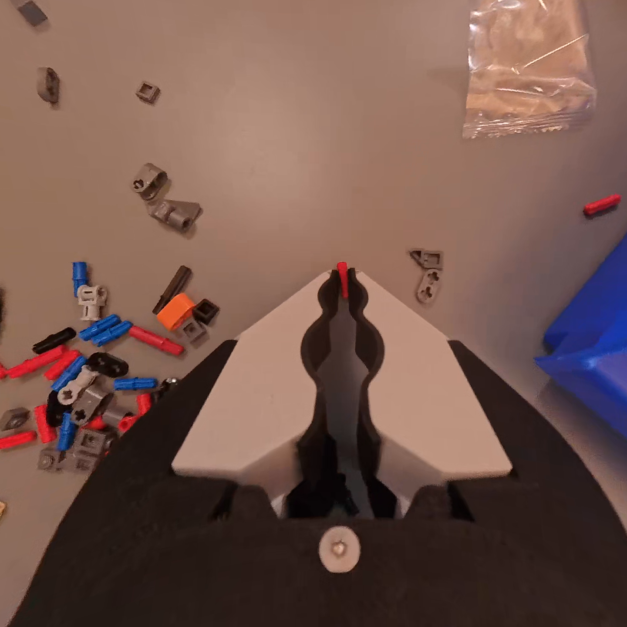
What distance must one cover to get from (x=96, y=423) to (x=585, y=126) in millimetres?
253

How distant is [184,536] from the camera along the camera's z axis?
53mm

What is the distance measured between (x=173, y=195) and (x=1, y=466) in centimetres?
13.6

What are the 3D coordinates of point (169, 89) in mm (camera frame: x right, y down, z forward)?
(-68, -108, 174)

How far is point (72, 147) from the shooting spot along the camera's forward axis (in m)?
0.175

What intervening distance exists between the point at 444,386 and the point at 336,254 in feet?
0.301

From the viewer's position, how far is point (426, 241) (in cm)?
15.4

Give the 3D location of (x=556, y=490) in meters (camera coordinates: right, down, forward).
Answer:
(0.043, 0.031, 0.058)

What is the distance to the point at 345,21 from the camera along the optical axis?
0.169m

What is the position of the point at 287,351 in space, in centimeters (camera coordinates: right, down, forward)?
(-0.6, 1.0, 9.2)

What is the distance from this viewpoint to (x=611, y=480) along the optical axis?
5.29 inches

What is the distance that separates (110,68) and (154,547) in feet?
0.691

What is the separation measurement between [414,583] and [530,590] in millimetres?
15

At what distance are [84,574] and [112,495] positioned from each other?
1.1 centimetres

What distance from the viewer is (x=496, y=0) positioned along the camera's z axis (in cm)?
16.2

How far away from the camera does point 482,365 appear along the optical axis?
84mm

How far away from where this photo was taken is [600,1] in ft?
0.513

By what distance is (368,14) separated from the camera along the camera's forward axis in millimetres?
168
